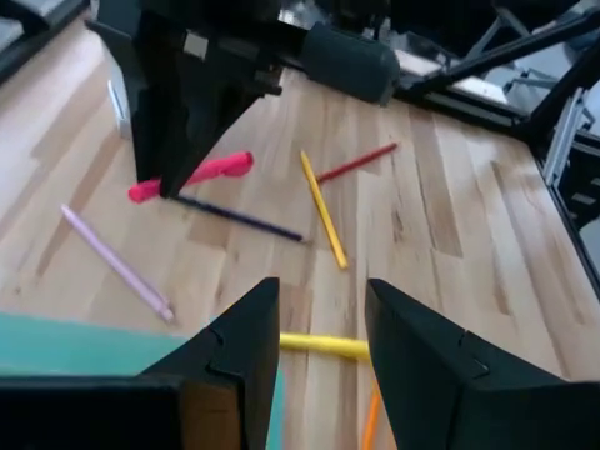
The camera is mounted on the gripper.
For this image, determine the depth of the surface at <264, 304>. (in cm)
8.6 centimetres.
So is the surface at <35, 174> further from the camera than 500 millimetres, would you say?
no
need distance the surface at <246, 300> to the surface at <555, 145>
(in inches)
Just about 27.9 inches.
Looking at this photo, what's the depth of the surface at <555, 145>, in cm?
Looks like 64.5 centimetres.
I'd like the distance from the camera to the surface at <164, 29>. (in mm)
193 millimetres or so.
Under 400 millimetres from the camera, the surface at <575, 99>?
no
